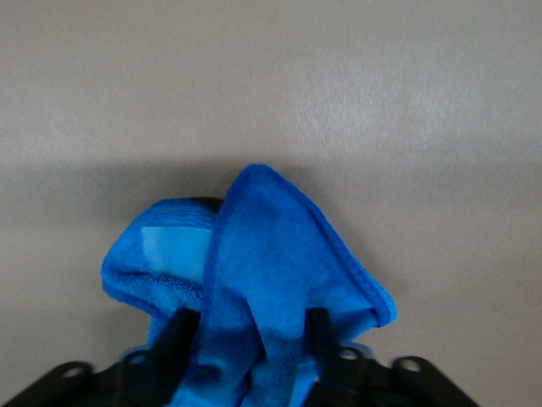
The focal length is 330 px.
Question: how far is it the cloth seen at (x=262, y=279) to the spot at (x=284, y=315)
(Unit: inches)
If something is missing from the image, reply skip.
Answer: They're about 0.7 inches apart.

